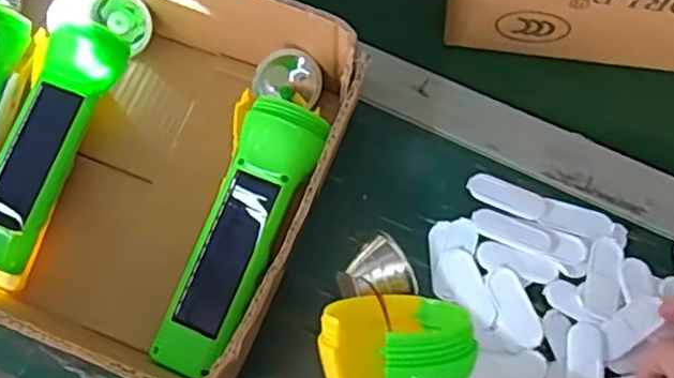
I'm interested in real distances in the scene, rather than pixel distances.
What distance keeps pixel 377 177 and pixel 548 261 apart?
0.12 meters

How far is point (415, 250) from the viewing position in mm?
434

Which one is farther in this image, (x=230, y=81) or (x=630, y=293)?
(x=230, y=81)

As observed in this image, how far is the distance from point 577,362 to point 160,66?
33.2 centimetres

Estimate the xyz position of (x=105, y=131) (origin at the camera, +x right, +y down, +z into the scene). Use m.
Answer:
(-0.158, -0.040, 0.455)

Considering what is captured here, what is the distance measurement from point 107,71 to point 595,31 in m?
0.31

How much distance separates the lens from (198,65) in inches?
18.52

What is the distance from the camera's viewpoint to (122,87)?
0.47 m

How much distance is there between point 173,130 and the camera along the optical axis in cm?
45.5

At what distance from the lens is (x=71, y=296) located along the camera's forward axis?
410mm

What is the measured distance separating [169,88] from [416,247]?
0.20m

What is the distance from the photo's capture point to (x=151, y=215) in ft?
1.42

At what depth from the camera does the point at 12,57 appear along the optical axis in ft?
1.44

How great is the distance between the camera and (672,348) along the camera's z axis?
14.23 inches

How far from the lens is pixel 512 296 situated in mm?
418

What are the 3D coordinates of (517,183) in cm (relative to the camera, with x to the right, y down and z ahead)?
(11.7, -0.4, 44.7)

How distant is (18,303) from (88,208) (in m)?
0.07

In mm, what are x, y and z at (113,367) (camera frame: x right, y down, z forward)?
(-112, 89, 333)

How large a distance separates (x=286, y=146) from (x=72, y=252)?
155mm
